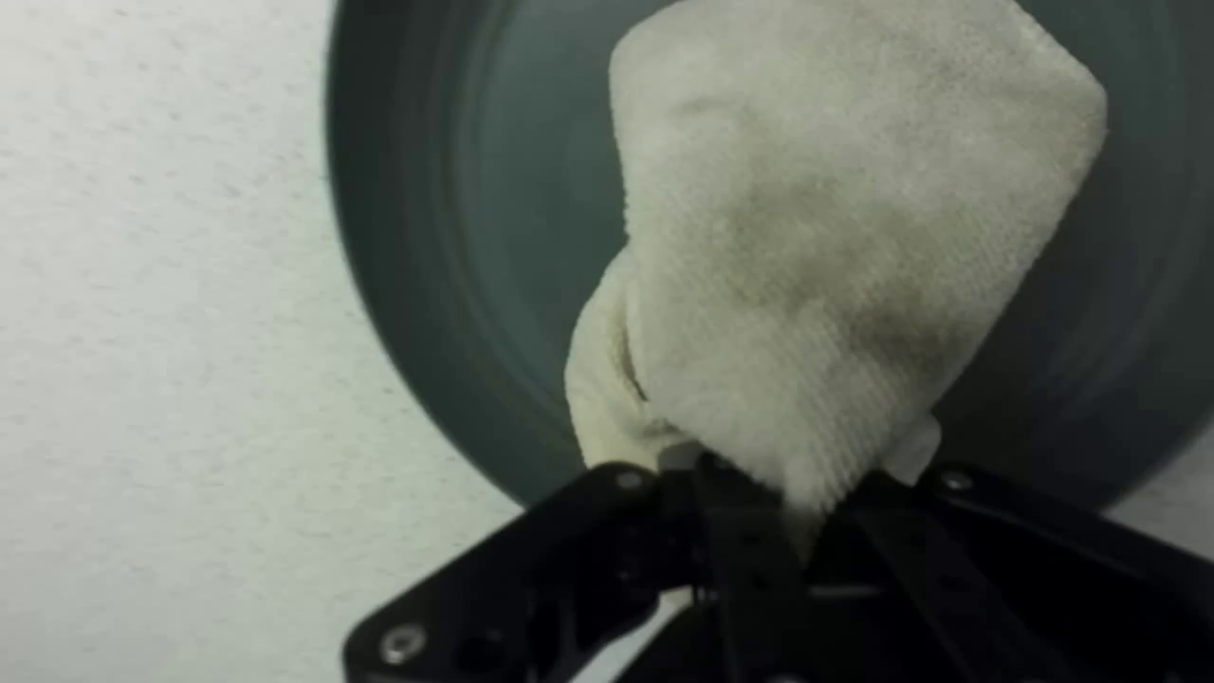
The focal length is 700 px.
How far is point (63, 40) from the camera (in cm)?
24.3
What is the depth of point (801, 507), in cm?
11.8
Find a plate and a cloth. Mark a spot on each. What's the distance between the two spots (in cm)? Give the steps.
Plate: at (474, 159), depth ~ 22.5 cm
Cloth: at (861, 136), depth ~ 13.6 cm
Offset across the image ~ 9.5 cm
Depth offset = 22.5 - 13.6 = 8.9 cm
Total distance = sqrt(offset across the image**2 + depth offset**2) = sqrt(9.5**2 + 8.9**2) = 13.0 cm
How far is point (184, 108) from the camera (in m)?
0.242
